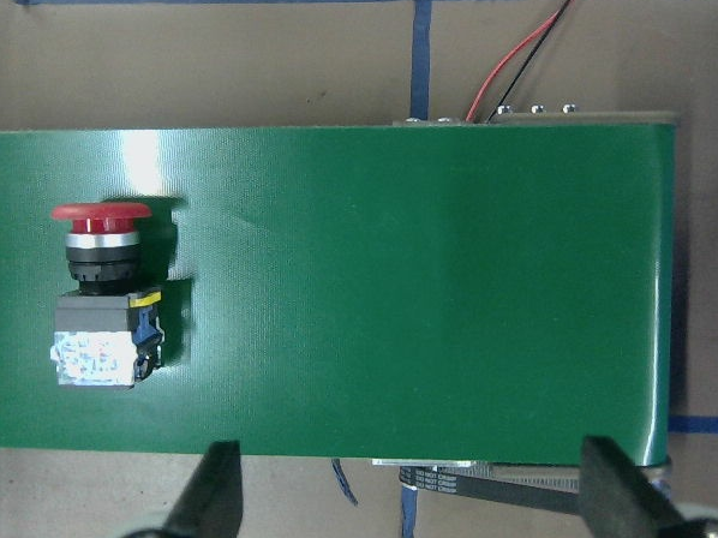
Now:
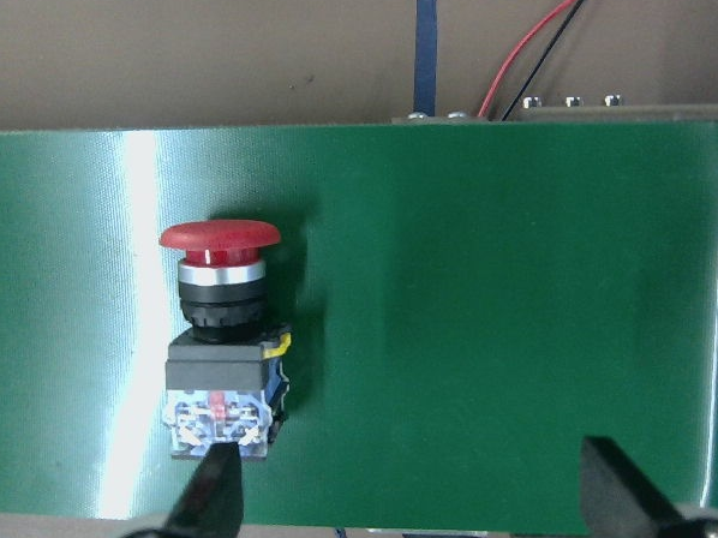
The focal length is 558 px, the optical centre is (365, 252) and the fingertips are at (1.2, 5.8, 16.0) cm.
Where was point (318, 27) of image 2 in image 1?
[329, 50]
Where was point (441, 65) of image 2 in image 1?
[433, 82]
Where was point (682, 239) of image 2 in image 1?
[624, 224]
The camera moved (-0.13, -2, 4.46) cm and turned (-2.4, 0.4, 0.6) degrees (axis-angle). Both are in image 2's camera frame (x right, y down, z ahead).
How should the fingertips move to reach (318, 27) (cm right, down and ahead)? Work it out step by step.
In image 1: (329, 50)
Lens distortion: small
Without the rotation = (329, 50) rotated by (2.4, -0.4, -0.6) degrees = (322, 23)
Disparity in x = 322 − 318 = 4 px, too small to triangulate
Depth ≈ 26.5 cm
Right of the camera = (x − centre x) × depth ÷ focal length = (318 − 365) × 26.5 ÷ 558 = -2.2 cm
Down from the camera = (y − centre y) × depth ÷ focal length = (27 − 252) × 26.5 ÷ 558 = -10.7 cm
Offset = (right, down, depth) − fingertips = (-2.2, -10.7, 26.5) − (1.2, 5.8, 16.0) = (-3.4, -16.5, 10.5) cm
If I closed now, would that point be between the fingertips? no
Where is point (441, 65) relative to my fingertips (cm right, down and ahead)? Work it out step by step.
In image 1: (433, 82)
Lens distortion: small
Without the rotation = (433, 82) rotated by (2.4, -0.4, -0.6) degrees = (428, 56)
Disparity in x = 428 − 441 = -13 px
Pixels from centre = 428 − 365 = 63 px
Depth = (focal length × move right − pixels from centre × move ahead) ÷ disparity = (558 × (-0.13) − 63 × 4.46) ÷ (-13) = (-72.54 − 280.98) ÷ (-13) = -353.52 ÷ (-13) = 27.2 cm
Right of the camera = (x − centre x) × depth ÷ focal length = (441 − 365) × 27.2 ÷ 558 = 3.7 cm
Down from the camera = (y − centre y) × depth ÷ focal length = (65 − 252) × 27.2 ÷ 558 = -9.1 cm
Offset = (right, down, depth) − fingertips = (3.7, -9.1, 27.2) − (1.2, 5.8, 16.0) = (2.5, -14.9, 11.2) cm
If I closed now, would that point be between the fingertips? no
